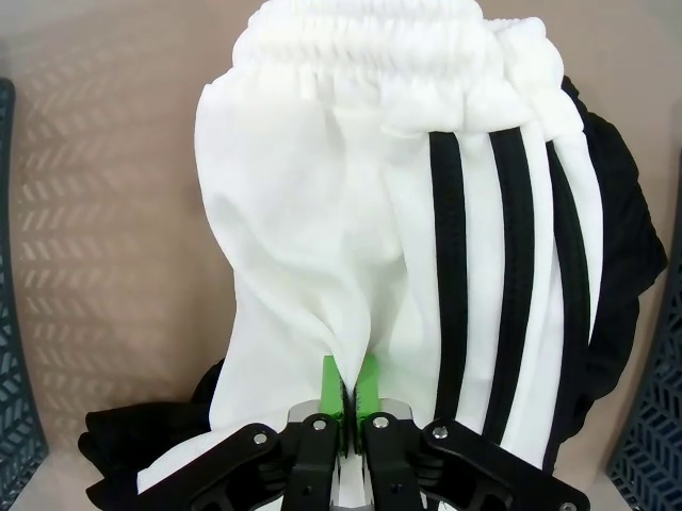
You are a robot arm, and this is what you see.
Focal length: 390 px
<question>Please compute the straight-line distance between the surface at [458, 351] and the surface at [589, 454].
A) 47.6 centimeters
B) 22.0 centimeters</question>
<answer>B)</answer>
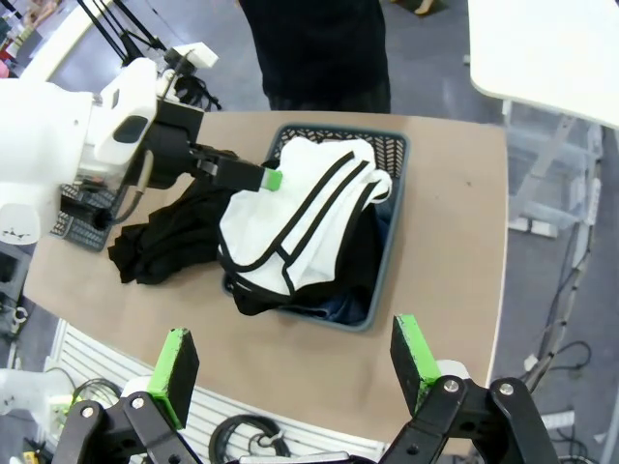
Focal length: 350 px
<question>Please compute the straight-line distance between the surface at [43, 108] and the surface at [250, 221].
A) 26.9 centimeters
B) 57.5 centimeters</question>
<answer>A)</answer>
